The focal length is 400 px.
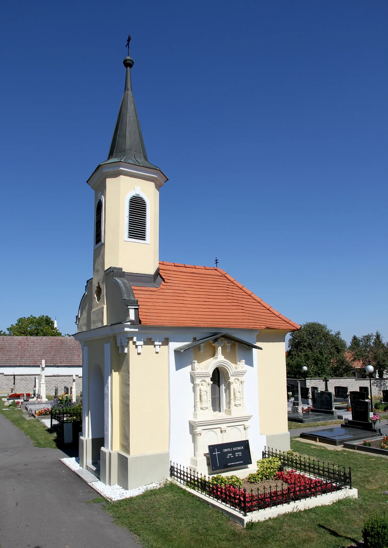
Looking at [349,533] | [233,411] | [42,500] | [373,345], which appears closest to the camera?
[349,533]

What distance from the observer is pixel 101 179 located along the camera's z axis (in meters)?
13.7

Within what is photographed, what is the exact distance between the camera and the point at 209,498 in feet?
31.2

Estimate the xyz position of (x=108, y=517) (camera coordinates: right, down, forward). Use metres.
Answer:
(-1.94, 5.56, 9.09)

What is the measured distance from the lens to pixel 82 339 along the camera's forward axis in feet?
48.4

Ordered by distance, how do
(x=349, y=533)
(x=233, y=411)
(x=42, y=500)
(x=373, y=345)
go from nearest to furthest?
(x=349, y=533) → (x=42, y=500) → (x=233, y=411) → (x=373, y=345)

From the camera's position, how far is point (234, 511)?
874 centimetres

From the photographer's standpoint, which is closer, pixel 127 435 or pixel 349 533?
pixel 349 533

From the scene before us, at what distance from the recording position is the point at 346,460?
14.3 meters

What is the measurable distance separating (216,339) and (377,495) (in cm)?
591

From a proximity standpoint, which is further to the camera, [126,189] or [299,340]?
[299,340]

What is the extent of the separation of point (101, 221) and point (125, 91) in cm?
529

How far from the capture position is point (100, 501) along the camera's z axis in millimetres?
10164

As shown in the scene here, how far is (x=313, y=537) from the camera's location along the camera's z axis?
7.99m

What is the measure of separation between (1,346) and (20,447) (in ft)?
97.8

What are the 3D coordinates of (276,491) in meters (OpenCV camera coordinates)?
(1.94, 5.10, 9.34)

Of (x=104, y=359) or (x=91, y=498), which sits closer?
(x=91, y=498)

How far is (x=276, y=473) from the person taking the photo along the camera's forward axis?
11.6 m

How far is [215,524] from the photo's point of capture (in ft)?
27.7

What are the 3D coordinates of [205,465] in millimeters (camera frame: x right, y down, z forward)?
(330, 5503, 11477)

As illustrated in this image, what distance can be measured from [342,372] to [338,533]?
42.0 meters

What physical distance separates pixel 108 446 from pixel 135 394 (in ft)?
6.64

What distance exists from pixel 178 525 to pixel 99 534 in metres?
1.65
